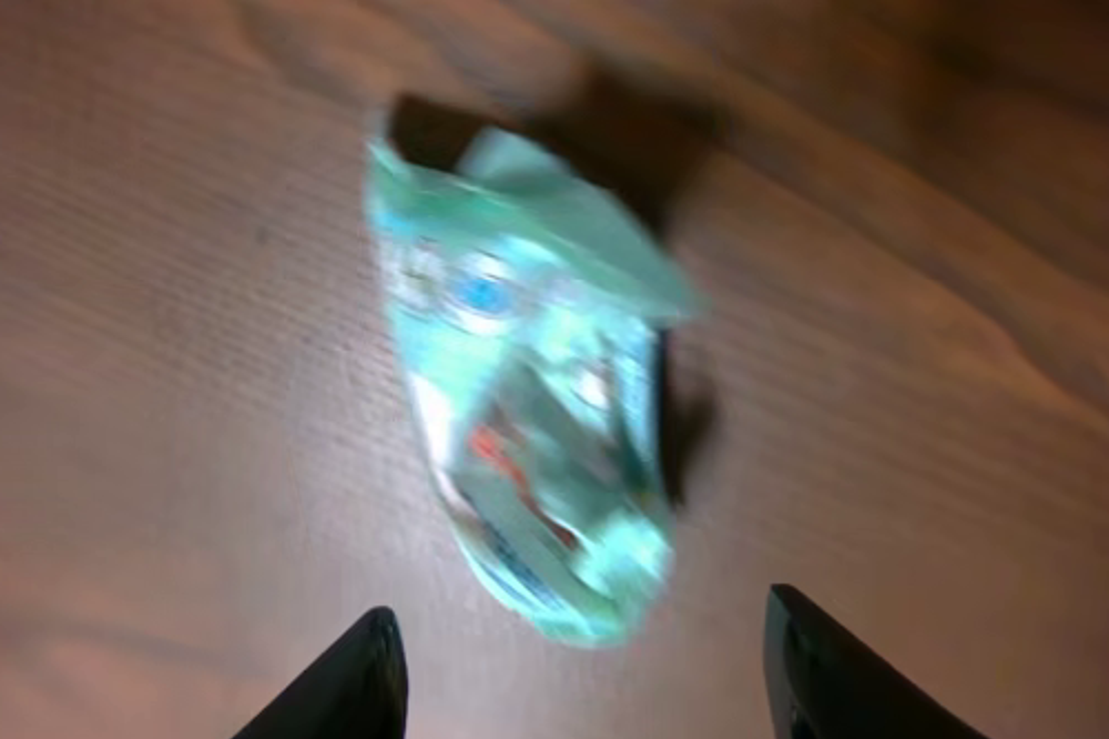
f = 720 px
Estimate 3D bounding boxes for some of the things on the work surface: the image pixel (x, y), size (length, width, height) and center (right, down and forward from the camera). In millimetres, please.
green plastic wrapper: [528, 309]; [109, 54, 41]; [4, 2, 151] mm

